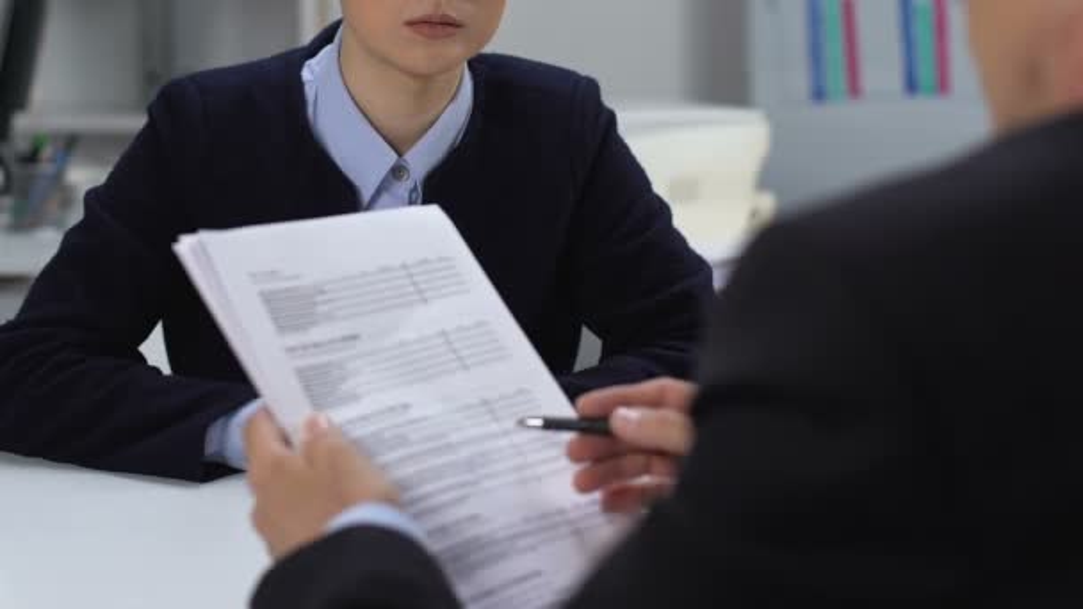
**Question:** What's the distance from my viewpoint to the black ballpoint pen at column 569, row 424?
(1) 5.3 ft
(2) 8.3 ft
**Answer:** (1)

